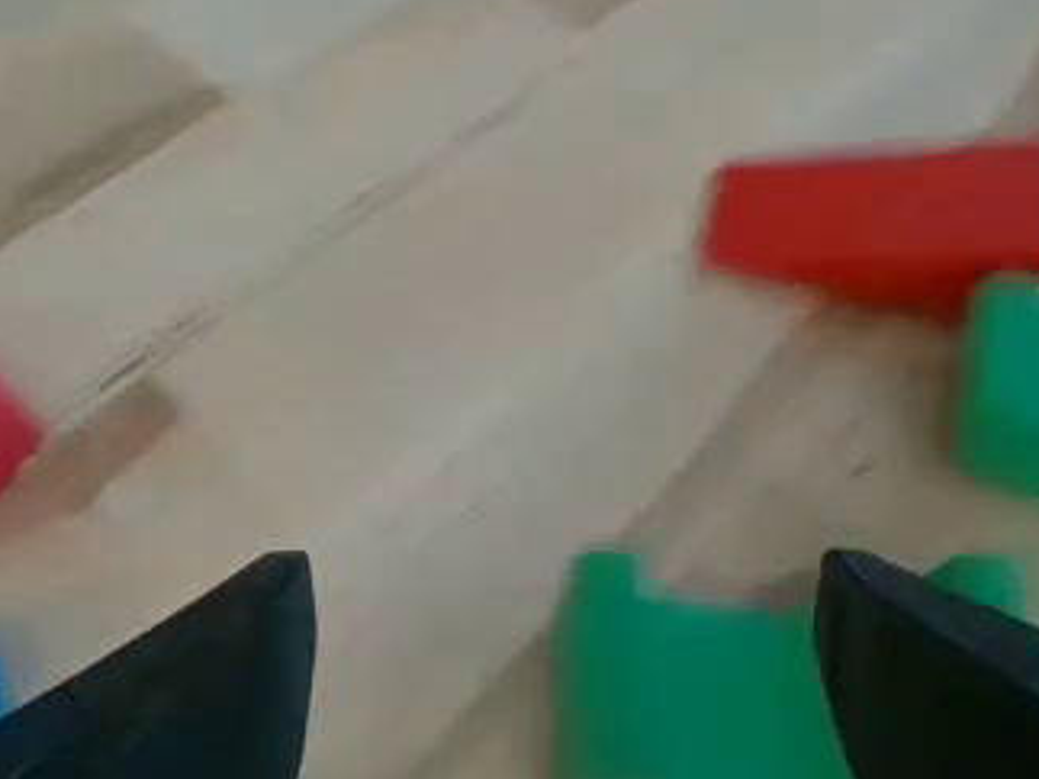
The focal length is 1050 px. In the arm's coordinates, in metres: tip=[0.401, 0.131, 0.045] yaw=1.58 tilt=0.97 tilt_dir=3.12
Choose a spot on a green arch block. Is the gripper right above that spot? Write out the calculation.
Green arch block: pixel (702, 703)
Going straight down, the gripper lands at: (536, 753)
Offset right in the image: about 0.022 m
Offset up in the image: about 0.003 m
Image right, in the arm's axes = (cos(yaw), sin(yaw)) = (cos(1.58), sin(1.58)) = (-0.009, 1.000)
Image up, in the arm's axes = (-sin(yaw), cos(yaw)) = (-1.000, -0.009)
Move = offset right * image right + offset up * image up = 0.022 * (-0.009, 1.000) + 0.003 * (-1.000, -0.009) = (-0.003, 0.022) m
Goal = tip + move = (0.401, 0.131) + (-0.003, 0.022) = (0.398, 0.153) m
Length of the move = sqrt((-0.003)^2 + 0.022^2) = 0.022 m
Lined up (within 0.02 m)? 0.022 >= 0.02, so no
